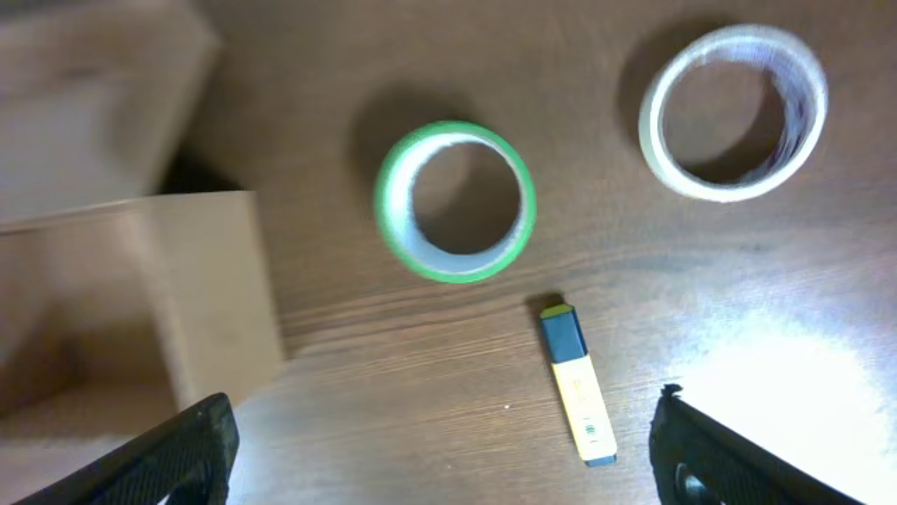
Sweeping the gripper from the image's right edge toward its left edge, which object does it meet first, the green tape roll at (440, 265) or the white tape roll at (758, 46)? -> the white tape roll
From this camera angle, which side of the green tape roll at (440, 265) should you search to find the white tape roll at (758, 46): right or left? -> right
